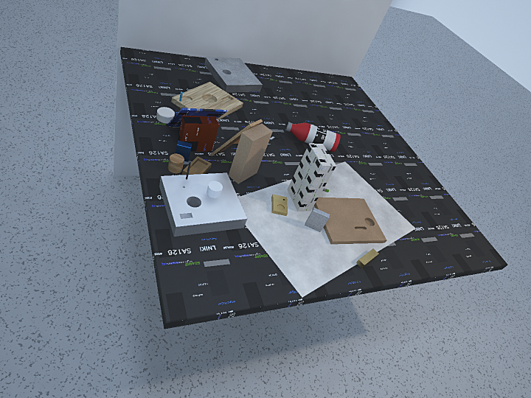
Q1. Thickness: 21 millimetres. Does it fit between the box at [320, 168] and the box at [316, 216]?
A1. yes

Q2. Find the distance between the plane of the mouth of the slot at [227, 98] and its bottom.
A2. 9 millimetres

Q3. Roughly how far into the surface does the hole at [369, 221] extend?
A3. 10 millimetres

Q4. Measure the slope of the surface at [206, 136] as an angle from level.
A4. 90°

